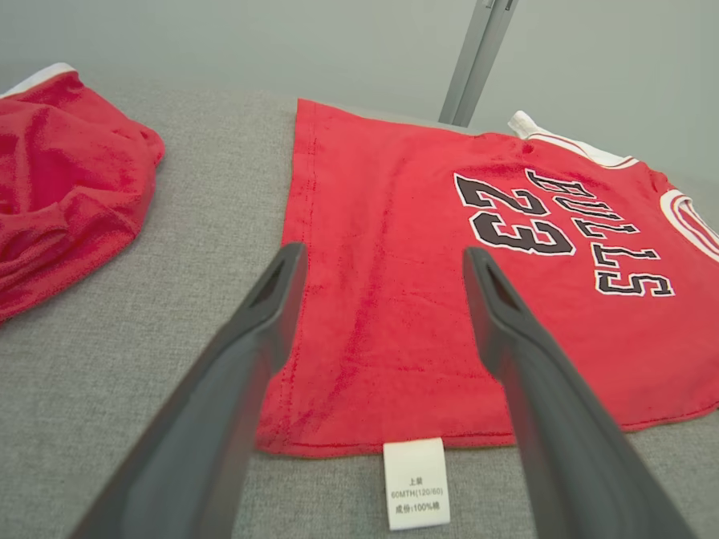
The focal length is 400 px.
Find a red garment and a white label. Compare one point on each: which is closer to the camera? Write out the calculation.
Red garment: pixel (6, 180), depth: about 18.1 cm
White label: pixel (413, 459), depth: about 15.4 cm
Compare the depths: 15.4 < 18.1
Closer: white label
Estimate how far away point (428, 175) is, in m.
0.317
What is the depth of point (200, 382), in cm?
6.7
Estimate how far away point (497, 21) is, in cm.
65.4
